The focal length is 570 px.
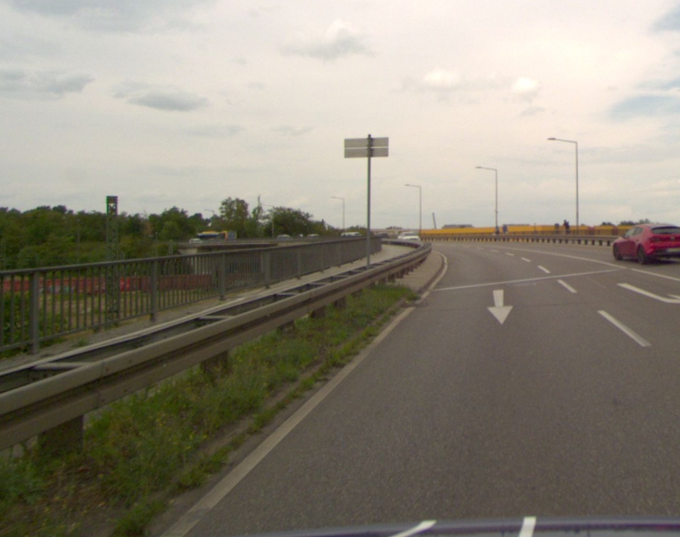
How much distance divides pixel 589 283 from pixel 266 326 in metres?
7.52

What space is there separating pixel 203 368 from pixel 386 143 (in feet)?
25.8

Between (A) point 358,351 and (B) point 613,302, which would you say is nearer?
(A) point 358,351

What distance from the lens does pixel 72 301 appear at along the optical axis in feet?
29.5

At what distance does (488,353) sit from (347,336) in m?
2.33

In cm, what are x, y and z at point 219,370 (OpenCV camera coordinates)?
(-105, 98, 633)

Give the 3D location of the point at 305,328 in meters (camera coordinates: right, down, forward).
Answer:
(-0.39, 0.90, 9.42)

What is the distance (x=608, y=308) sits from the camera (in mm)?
8224

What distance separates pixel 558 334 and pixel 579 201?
40.6 metres

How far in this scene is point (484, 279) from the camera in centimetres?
1755

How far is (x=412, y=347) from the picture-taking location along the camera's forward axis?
833cm

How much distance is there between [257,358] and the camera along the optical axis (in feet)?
22.5

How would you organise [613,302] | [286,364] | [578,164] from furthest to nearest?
[578,164] > [613,302] > [286,364]

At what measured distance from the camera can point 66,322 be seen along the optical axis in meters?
8.89

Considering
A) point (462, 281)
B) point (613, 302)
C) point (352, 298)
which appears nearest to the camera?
point (613, 302)

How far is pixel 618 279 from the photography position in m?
11.9

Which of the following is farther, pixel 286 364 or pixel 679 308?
pixel 679 308

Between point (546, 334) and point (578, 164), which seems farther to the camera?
point (578, 164)

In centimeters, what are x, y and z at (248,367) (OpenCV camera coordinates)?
(-85, 104, 686)

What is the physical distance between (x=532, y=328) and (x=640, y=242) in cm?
1152

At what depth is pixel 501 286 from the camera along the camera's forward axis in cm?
1513

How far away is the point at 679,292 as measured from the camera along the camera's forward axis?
912 cm

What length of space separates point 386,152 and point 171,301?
486 cm
